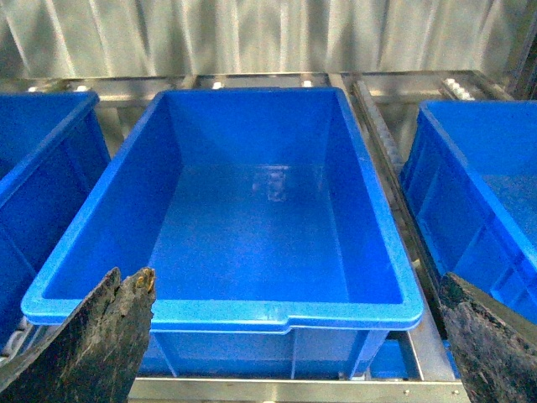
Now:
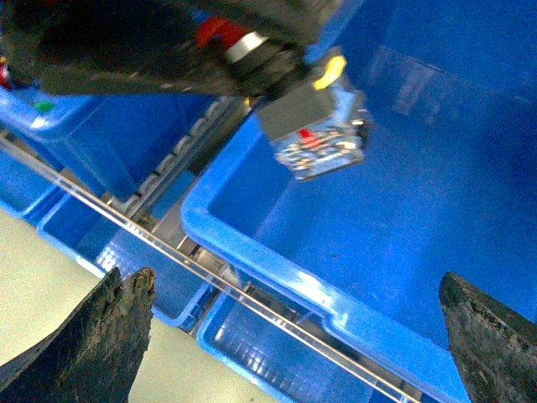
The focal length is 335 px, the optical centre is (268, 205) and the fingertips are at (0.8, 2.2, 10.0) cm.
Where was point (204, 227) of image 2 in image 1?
[40, 307]
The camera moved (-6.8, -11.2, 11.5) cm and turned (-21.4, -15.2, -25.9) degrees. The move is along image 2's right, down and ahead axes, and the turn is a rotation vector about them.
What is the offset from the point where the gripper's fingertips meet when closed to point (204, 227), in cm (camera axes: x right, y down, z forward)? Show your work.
In image 1: (40, 307)
Lens distortion: small
With the camera's turn undone = (40, 307) rotated by (21.4, 15.2, 25.9) degrees = (157, 100)
Parallax in y = 100 − 227 = -127 px
Pixels from centre = 100 − 205 = -105 px
Depth = (focal length × move down − pixels from centre × move ahead) / parallax = (335 × (-11.2) − (-105) × 11.5) / (-127) = (-3752 − (-1207.5)) / (-127) = -2544.5 / (-127) = 20.0 cm
Right of the camera = (x − centre x) × depth / focal length = (204 − 268) × 20.0 / 335 = -3.8 cm
Down from the camera = (y − centre y) × depth / focal length = (227 − 205) × 20.0 / 335 = 1.3 cm
Offset = (right, down, depth) − fingertips = (-3.8, 1.3, 20.0) − (0.8, 2.2, 10.0) = (-4.6, -0.9, 10.0) cm
Would closing now pinch that exact spot? no
